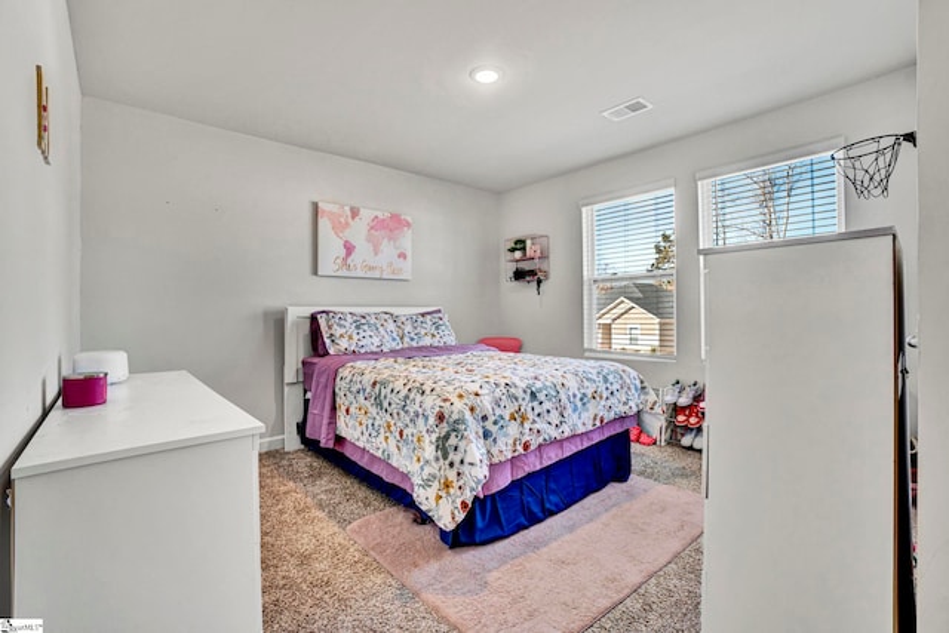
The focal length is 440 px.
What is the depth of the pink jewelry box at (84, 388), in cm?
139.1
